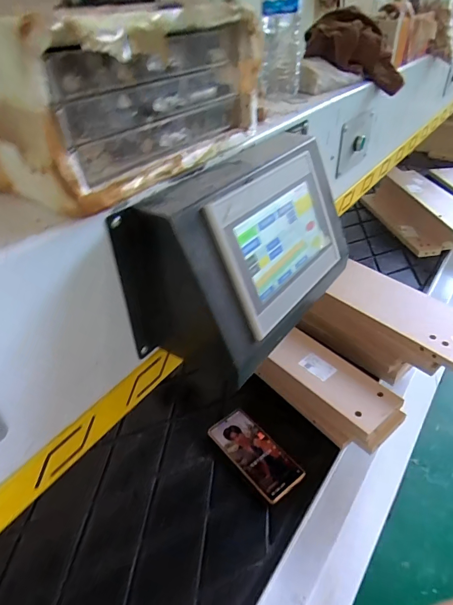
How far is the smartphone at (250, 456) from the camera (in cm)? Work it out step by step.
Edge pixels: (222, 419), (290, 491)
Real size across the view ≈ 16.3 cm
Apparent size = √((290 − 222)² + (491 − 419)²) = 99 px
Focal length ≈ 400 px
Distance = focal length × real size ÷ apparent size = 400 × 16.3 ÷ 99 = 65.9 cm
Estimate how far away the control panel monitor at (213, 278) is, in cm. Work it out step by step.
Edge pixels: (130, 322), (339, 219)
Real size across the view ≈ 27.0 cm
Apparent size = √((339 − 130)² + (322 − 219)²) = 233 px
Distance = focal length × real size ÷ apparent size = 400 × 27.0 ÷ 233 = 46.4 cm
